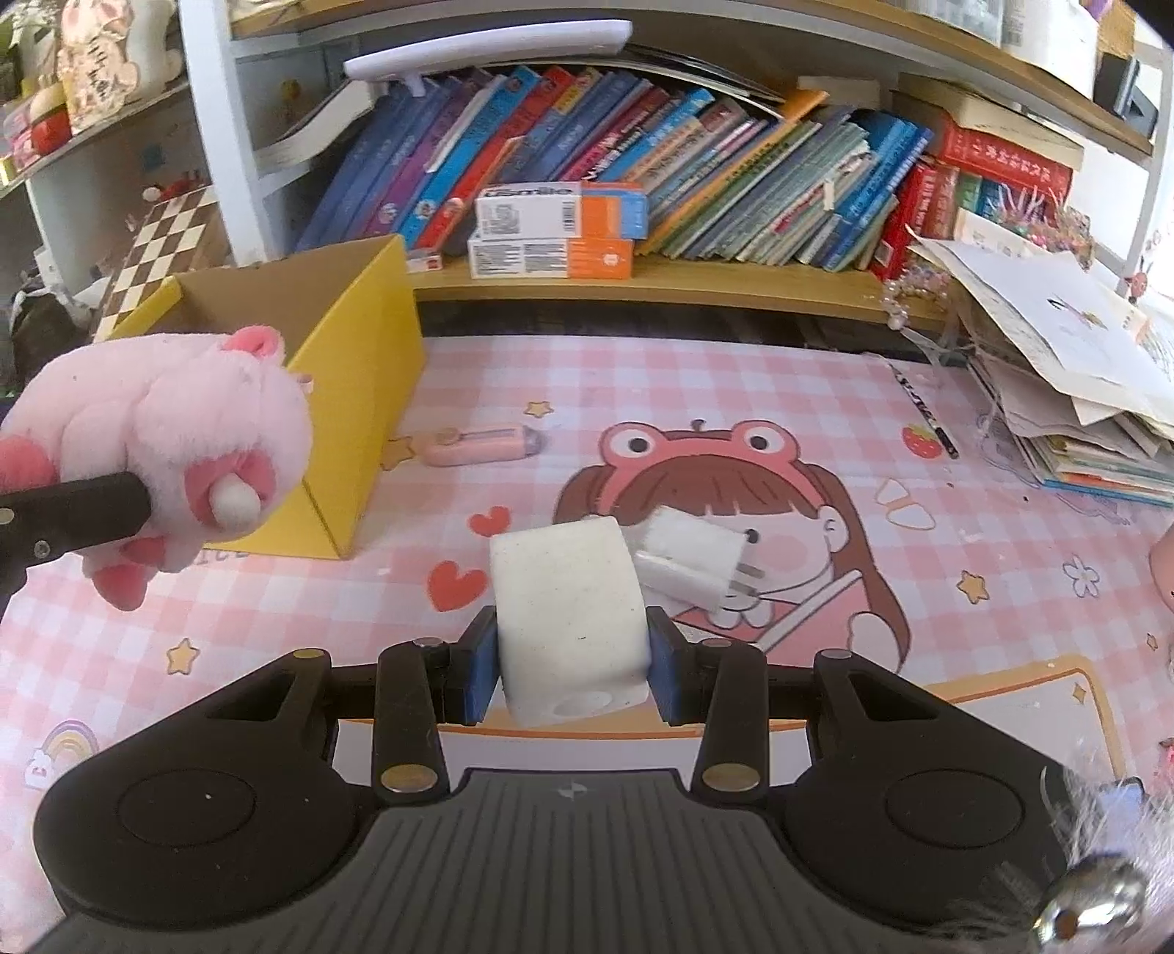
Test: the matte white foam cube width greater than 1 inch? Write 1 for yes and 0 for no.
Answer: 1
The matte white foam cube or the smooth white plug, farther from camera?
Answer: the smooth white plug
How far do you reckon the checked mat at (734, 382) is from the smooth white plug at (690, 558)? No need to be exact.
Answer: 8 inches
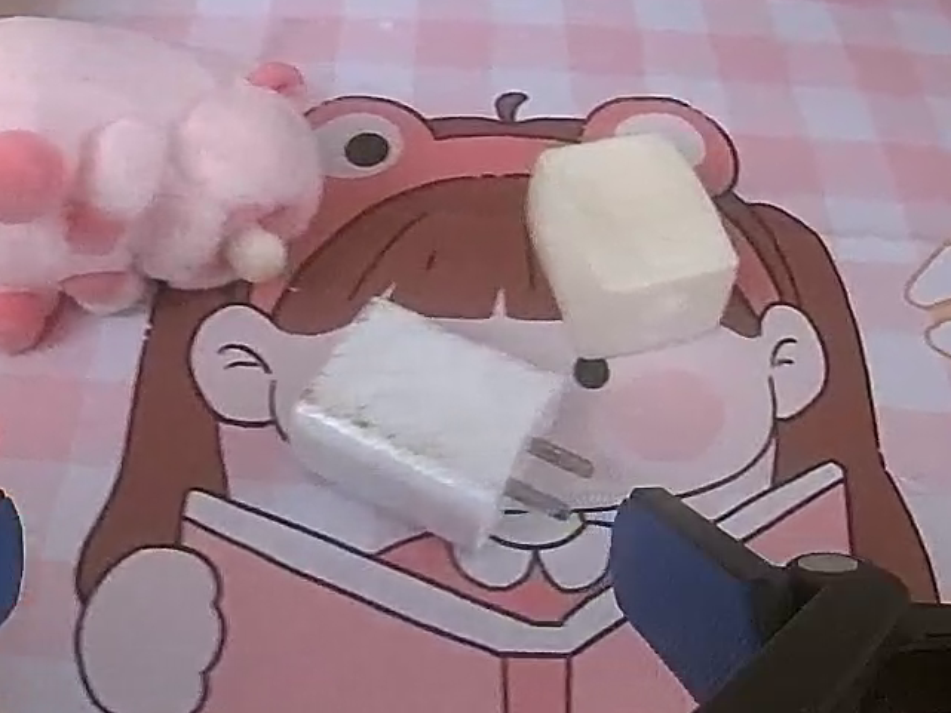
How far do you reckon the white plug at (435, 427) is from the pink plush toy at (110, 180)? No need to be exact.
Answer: 4 inches
